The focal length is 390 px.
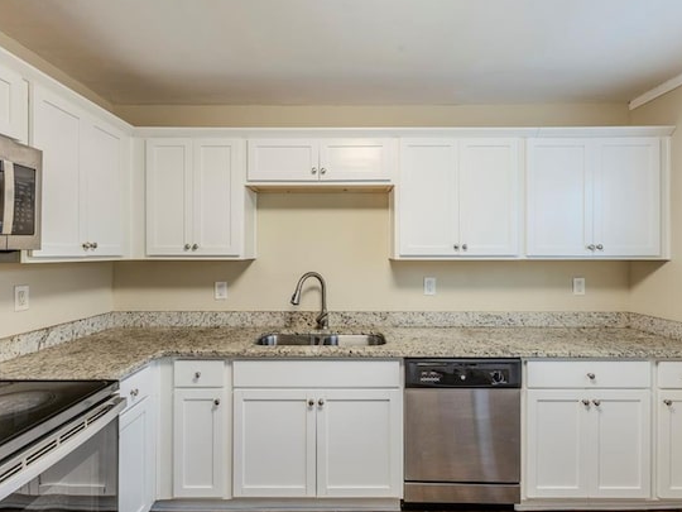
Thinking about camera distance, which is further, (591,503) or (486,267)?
(486,267)

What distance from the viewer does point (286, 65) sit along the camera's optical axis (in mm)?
2202

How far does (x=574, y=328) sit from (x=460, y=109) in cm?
172

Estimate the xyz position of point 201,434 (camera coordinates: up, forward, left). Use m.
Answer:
(-0.96, 2.12, 0.75)

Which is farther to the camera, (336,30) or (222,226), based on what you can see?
(222,226)

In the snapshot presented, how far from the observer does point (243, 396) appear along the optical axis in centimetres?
213

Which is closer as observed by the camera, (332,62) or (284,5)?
(284,5)

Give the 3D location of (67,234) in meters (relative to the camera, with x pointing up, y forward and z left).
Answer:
(0.10, 1.89, 1.31)

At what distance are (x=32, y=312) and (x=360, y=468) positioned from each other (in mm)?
1897

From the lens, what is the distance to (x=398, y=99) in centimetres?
267

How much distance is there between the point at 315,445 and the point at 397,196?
152cm

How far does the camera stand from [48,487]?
1274 millimetres

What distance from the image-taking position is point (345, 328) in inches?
108

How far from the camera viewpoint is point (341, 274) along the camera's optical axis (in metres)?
2.80

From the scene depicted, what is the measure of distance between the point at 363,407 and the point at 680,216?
7.20 feet

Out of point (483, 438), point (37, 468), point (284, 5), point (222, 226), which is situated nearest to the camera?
point (37, 468)

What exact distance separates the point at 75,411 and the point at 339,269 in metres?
1.74

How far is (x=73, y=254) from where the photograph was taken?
1.94 meters

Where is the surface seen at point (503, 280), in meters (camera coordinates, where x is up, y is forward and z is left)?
(-0.17, 2.77, -1.15)

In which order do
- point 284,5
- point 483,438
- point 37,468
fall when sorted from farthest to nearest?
point 483,438 → point 284,5 → point 37,468

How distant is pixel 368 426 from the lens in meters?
2.12

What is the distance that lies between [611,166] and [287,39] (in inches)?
81.7

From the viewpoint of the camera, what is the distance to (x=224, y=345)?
218 cm
